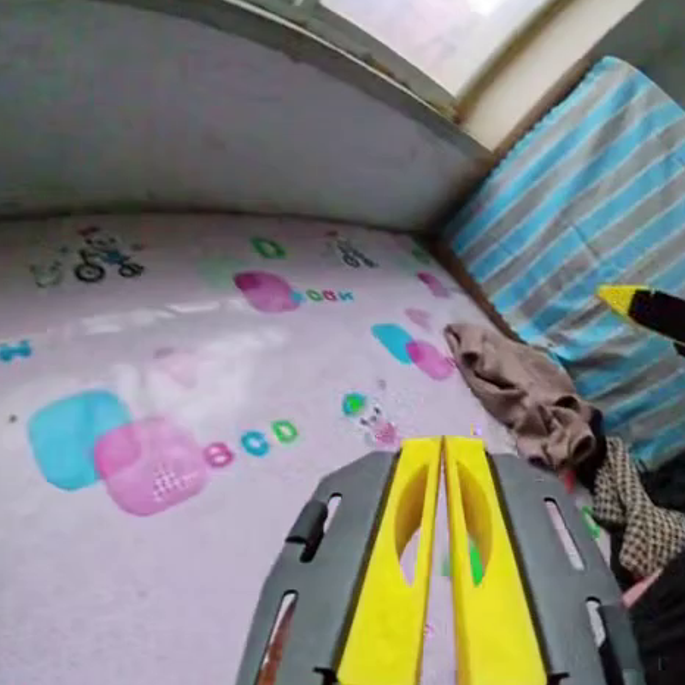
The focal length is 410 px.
The camera depth at point 644,343 is 111.6 centimetres.
From the viewpoint of this photo, point 99,529 is 41.0 centimetres away.
The vector from point 644,343 to point 481,218 has a length of 76.0 centimetres.
The segment joining point 541,172 and point 172,497 has a length of 151.6 centimetres.
From the camera's viewpoint, the farther of point 385,257 and point 172,497 is point 385,257.
The camera is separated from point 541,172 by 136.8 centimetres.
Point 393,303 is at a depth of 117.9 centimetres.
From the lens, point 481,218 is about 153.2 centimetres away.
